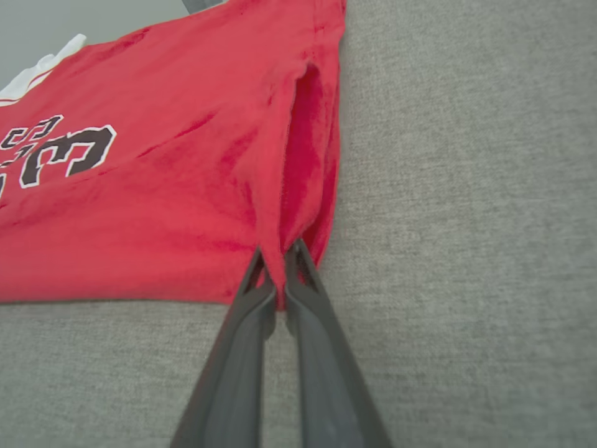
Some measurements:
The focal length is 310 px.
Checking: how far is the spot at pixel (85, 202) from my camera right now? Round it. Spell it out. Sixteen centimetres.
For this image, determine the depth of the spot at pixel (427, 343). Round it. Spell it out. Nine centimetres.
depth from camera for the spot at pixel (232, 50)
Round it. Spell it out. Twenty centimetres.
